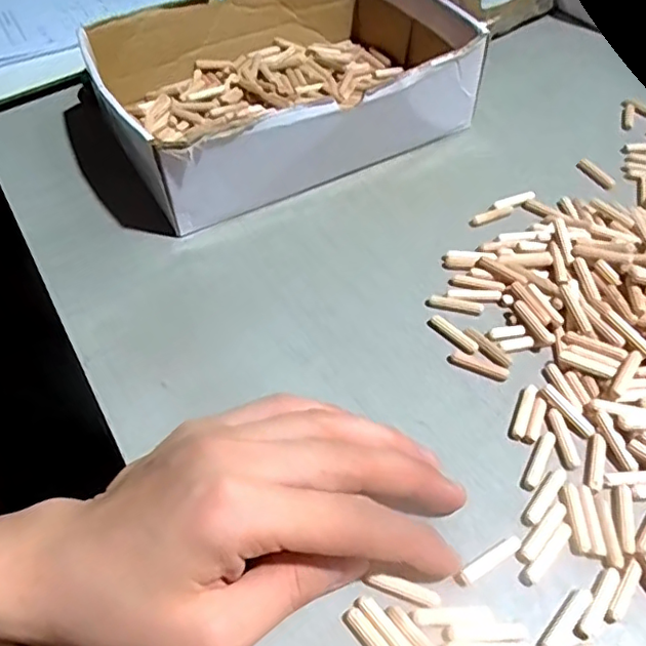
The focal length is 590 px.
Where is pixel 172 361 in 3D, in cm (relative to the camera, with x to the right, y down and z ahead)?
(-7.7, 2.0, 30.2)

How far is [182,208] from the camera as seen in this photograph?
34.5cm

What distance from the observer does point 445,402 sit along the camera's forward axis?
0.29 metres

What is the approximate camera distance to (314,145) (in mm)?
352

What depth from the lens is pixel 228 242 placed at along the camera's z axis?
35.7cm

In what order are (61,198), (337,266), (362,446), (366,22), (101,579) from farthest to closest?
(366,22) > (61,198) > (337,266) > (362,446) > (101,579)

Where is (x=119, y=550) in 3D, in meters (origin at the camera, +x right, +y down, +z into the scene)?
(-0.070, 0.078, 0.203)

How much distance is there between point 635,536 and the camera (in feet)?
0.79

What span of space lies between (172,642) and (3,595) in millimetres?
71

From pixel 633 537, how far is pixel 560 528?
1.13 inches

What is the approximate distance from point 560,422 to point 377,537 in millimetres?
116

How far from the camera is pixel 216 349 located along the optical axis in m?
0.31

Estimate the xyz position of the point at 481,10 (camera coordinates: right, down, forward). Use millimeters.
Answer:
(128, -251, 477)

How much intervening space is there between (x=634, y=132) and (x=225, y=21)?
12.19 inches

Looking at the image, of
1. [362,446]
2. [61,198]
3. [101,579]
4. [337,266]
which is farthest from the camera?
[61,198]

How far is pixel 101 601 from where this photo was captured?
201 millimetres

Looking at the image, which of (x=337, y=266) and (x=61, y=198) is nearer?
(x=337, y=266)

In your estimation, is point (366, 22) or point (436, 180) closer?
point (436, 180)

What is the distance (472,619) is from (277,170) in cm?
25.7

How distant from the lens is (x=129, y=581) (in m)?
0.20

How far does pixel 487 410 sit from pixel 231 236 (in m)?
0.18

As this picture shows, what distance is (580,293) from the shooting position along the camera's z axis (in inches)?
12.26

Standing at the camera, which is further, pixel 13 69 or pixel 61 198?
pixel 13 69
